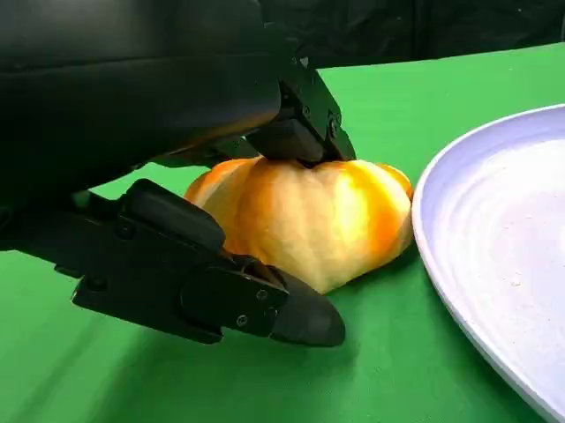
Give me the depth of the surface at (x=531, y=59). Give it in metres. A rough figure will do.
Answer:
About 0.32 metres
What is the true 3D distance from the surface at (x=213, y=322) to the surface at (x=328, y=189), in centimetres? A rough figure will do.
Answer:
About 6 centimetres
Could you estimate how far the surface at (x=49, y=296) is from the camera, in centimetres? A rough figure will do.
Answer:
About 17 centimetres
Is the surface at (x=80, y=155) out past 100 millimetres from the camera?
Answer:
No
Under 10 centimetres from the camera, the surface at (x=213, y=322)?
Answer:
Yes
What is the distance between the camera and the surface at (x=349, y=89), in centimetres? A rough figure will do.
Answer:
About 34 centimetres
